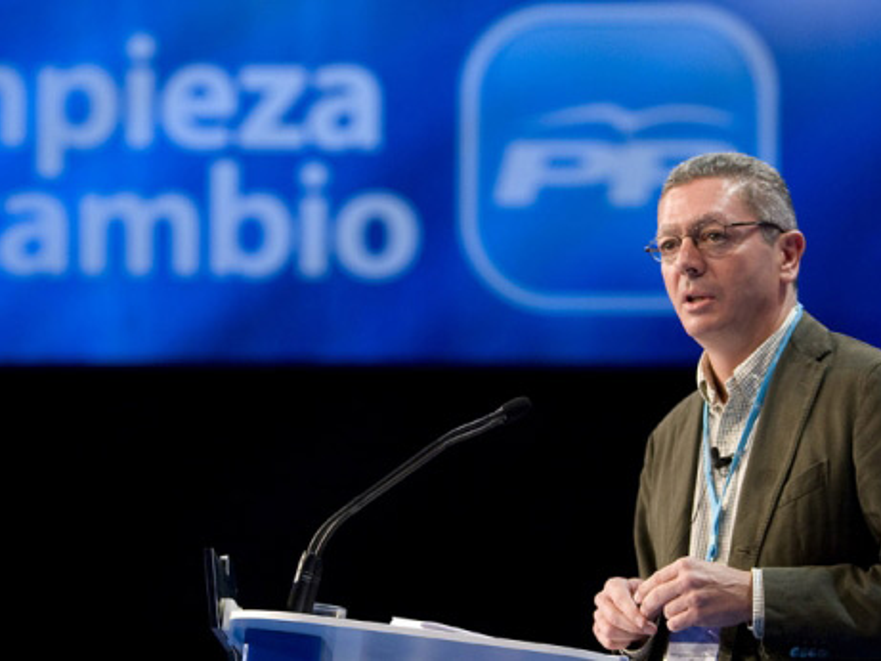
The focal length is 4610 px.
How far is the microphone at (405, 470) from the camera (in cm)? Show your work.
Opposite edges: (288, 609), (521, 397)
Actual span across the line of sight ≈ 37.2 cm
Span in the image = √((521 - 288)² + (609 - 397)²) = 315 px
Depth = focal length · actual span / span in the image = 4610 · 37.2 / 315 = 544.4 cm
